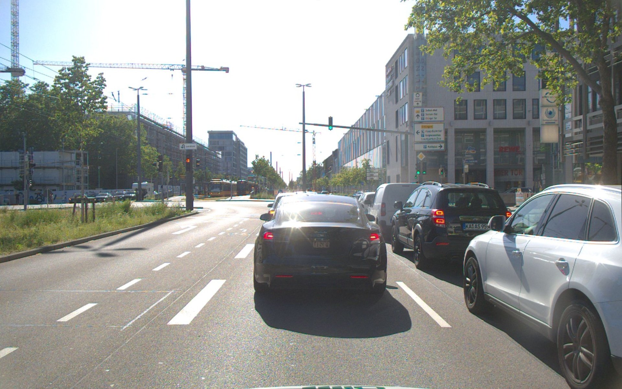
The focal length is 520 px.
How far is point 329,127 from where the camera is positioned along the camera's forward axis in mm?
34592

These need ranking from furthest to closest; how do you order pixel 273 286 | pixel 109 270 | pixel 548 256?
pixel 109 270 > pixel 273 286 > pixel 548 256

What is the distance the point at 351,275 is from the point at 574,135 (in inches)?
1081

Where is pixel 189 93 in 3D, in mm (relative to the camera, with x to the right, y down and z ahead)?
(-8366, -6125, 34399)

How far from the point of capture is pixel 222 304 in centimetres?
708

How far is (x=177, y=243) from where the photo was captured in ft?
48.3

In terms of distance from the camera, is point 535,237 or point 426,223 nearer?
point 535,237

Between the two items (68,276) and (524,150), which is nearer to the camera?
(68,276)

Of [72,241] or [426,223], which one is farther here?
[72,241]

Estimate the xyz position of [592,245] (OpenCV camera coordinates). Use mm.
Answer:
(2271, 422, 4300)

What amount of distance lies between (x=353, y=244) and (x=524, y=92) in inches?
2706

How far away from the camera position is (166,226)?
20993 mm

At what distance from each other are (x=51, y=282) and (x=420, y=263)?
267 inches

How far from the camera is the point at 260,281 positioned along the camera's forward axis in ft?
25.0

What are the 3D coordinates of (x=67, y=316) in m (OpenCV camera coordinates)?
(-2.94, 1.41, 6.20)

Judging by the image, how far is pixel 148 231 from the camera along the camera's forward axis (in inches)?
721

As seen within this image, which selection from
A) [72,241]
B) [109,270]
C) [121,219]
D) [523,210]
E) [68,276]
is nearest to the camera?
[523,210]

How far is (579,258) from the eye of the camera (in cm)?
432

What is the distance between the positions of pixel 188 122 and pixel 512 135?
171 feet

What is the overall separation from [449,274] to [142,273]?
18.6ft

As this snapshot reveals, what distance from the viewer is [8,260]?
10596mm

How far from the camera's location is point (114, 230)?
56.8 ft

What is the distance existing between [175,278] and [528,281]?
593 cm
